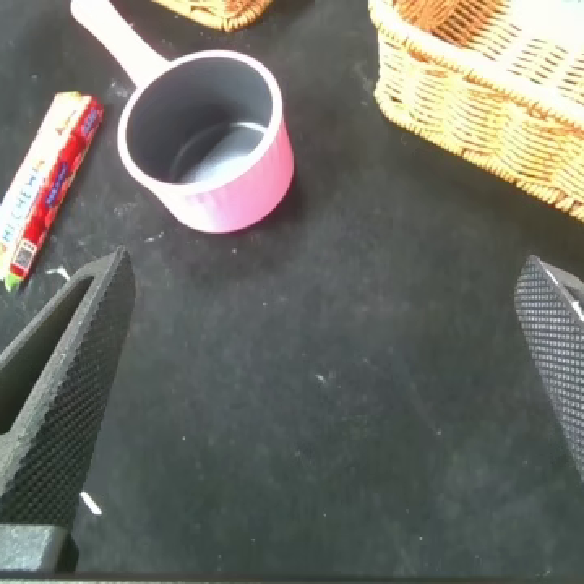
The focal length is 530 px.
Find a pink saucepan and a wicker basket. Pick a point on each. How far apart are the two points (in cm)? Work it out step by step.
Pink saucepan: at (203, 137), depth ≈ 32.6 cm
Wicker basket: at (550, 112), depth ≈ 21.5 cm
Offset across the image ≈ 16.1 cm
Depth offset = 32.6 - 21.5 = 11.1 cm
Distance = √(offset across the image² + depth offset²) = √(16.1² + 11.1²) = 19.6 cm
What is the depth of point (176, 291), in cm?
30.0
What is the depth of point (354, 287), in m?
0.28
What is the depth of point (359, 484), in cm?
24.4
